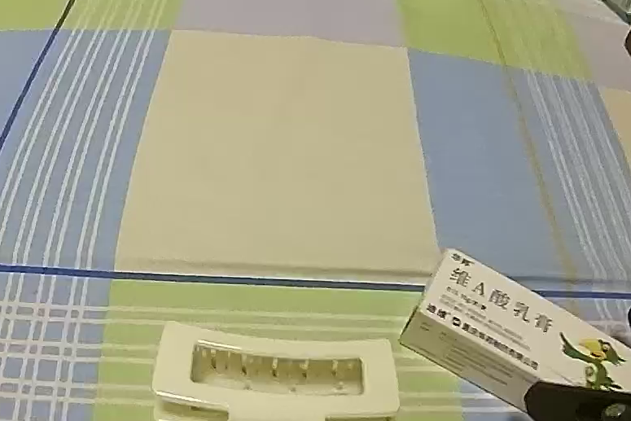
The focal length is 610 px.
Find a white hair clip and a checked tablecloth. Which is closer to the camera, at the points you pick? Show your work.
White hair clip: at (274, 396), depth ≈ 20.5 cm
Checked tablecloth: at (279, 144), depth ≈ 30.0 cm
Comparison: 20.5 < 30.0
Closer: white hair clip
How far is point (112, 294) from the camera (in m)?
0.249
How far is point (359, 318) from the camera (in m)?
0.255
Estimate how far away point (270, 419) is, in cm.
20.0
